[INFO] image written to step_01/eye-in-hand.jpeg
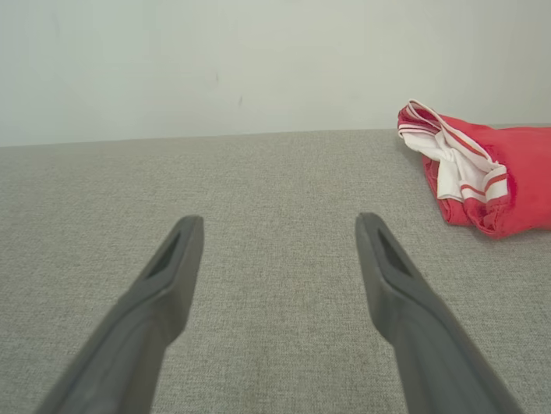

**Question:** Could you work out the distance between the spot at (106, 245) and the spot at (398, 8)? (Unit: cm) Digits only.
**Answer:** 48.8

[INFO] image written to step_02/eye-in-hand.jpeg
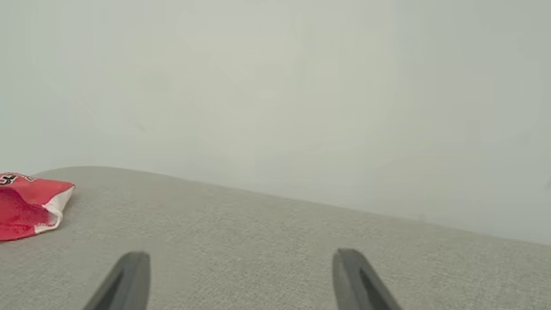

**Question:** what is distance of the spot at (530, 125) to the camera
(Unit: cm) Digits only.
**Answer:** 46.8

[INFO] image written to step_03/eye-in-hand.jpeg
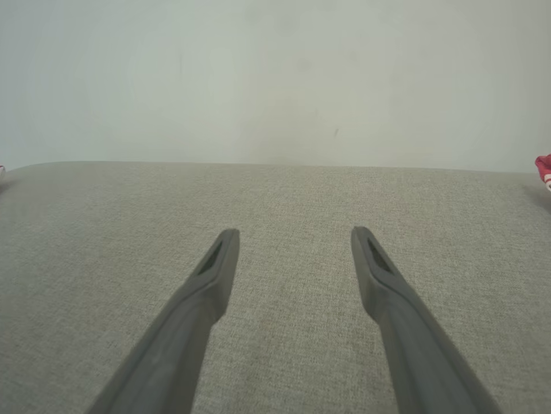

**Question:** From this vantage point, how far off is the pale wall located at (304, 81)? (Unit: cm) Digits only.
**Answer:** 45.8

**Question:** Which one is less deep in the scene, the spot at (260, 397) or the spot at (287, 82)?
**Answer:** spot at (260, 397)

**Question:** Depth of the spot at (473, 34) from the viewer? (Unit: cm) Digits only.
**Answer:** 35.4

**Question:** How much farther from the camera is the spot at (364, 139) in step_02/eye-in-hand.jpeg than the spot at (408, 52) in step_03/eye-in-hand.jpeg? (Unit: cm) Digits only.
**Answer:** 16.8

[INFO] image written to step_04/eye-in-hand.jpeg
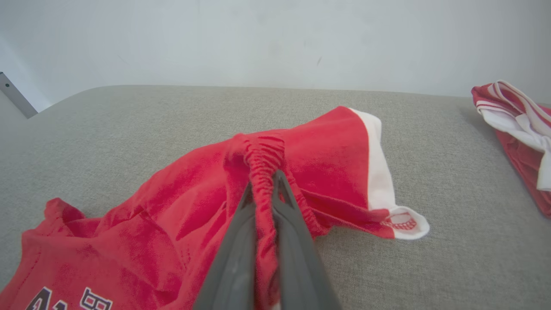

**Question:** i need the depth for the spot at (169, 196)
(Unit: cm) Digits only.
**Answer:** 15.9

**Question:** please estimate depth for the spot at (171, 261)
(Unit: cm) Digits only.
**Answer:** 14.0

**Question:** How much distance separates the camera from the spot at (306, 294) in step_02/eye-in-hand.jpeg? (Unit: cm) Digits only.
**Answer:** 27.3

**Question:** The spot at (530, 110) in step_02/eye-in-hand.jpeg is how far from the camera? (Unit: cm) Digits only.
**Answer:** 46.5

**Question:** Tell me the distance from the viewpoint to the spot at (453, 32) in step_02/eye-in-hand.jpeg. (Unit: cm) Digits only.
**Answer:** 48.7

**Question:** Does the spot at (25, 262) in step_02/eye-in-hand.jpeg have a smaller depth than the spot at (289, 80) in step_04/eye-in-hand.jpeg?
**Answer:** yes

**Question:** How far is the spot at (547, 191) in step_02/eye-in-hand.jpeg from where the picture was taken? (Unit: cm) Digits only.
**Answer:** 47.0

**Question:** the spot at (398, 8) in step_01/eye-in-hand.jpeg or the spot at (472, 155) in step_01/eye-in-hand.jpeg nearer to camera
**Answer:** spot at (472, 155) in step_01/eye-in-hand.jpeg

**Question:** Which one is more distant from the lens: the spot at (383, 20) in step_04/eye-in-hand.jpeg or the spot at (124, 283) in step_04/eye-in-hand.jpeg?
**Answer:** spot at (383, 20) in step_04/eye-in-hand.jpeg

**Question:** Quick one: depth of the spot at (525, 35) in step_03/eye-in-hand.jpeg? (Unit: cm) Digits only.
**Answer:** 33.3

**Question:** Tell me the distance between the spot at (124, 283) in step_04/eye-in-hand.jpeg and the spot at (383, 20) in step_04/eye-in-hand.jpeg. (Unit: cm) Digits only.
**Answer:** 52.8

